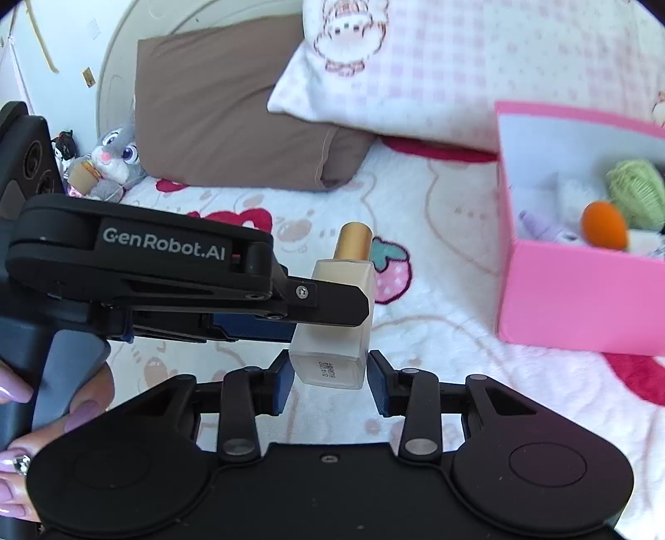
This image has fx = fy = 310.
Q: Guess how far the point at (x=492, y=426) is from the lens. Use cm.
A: 6.0 cm
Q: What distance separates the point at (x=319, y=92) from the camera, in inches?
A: 13.2 in
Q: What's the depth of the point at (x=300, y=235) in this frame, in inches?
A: 14.4 in
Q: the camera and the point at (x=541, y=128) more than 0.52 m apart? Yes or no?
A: No
